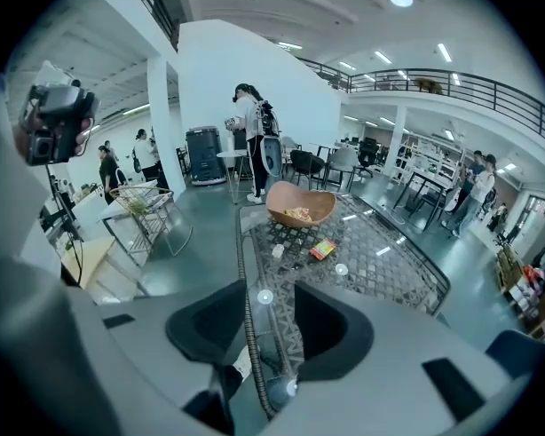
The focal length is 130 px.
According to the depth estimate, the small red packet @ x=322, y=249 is 0.4 m from the camera.
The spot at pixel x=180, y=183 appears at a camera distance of 2.1 m.
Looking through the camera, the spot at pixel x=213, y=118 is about 2.3 m away.
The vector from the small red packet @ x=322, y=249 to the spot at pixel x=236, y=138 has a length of 2.6 m.
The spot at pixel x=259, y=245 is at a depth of 0.4 m.
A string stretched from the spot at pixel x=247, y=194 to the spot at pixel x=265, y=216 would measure 1.6 m.
